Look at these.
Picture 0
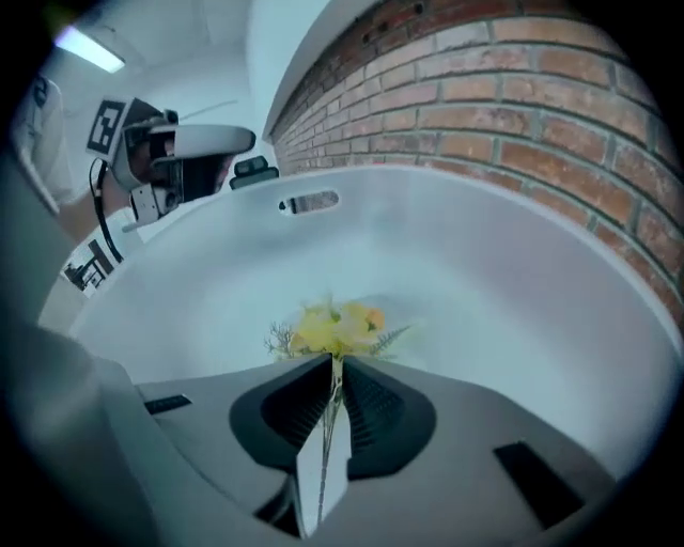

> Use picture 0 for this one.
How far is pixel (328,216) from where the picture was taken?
21.2 cm.
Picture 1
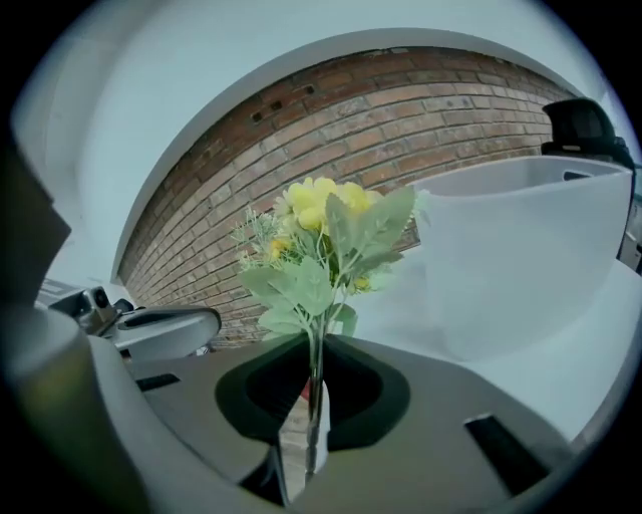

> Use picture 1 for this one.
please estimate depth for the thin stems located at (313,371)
9.5 cm.
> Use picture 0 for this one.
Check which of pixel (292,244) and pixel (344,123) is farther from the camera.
Pixel (344,123).
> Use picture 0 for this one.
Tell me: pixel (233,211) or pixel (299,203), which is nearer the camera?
Pixel (233,211).
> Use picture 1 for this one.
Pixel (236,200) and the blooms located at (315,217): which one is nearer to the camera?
The blooms located at (315,217).
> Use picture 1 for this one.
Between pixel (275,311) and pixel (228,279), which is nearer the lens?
Pixel (275,311).
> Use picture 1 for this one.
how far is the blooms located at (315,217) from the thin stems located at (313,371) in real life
11.5 cm.
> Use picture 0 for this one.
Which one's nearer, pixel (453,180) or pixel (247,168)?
Pixel (453,180).
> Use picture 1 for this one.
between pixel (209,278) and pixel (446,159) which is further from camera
Pixel (209,278).
